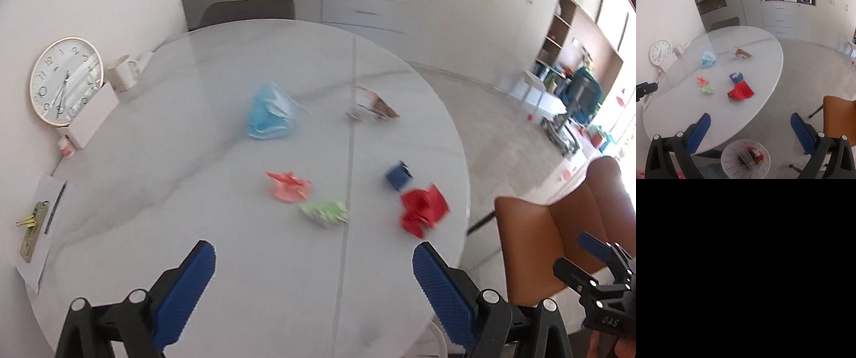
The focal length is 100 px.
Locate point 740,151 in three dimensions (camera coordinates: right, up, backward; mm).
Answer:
(-36, -379, -510)

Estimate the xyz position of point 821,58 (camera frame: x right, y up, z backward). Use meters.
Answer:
(1.452, 0.598, -1.385)

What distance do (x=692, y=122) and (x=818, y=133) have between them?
37.6 cm

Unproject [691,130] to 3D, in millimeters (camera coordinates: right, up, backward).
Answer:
(-50, -37, -73)

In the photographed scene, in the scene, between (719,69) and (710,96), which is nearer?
(710,96)

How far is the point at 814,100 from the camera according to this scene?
3.248 feet

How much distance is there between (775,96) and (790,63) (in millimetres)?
690

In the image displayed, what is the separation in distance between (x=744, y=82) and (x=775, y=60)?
206mm

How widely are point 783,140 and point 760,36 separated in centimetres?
96.0

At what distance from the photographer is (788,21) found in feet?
5.012

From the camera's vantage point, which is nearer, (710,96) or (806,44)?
(710,96)

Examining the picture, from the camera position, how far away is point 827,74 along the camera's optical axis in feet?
3.790

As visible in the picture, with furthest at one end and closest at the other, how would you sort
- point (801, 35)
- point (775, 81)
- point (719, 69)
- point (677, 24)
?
point (801, 35), point (677, 24), point (719, 69), point (775, 81)

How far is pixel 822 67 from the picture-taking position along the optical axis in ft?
4.113

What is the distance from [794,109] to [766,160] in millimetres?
747

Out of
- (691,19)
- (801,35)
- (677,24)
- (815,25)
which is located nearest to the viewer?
(677,24)

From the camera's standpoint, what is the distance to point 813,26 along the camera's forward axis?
1334 millimetres

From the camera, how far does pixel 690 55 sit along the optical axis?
690mm

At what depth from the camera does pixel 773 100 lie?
3.687ft

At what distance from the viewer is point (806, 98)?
3.394 feet

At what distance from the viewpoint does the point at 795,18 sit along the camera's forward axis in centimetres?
139.1

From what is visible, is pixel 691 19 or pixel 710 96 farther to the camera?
pixel 691 19

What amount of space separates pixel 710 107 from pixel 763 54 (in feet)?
1.155
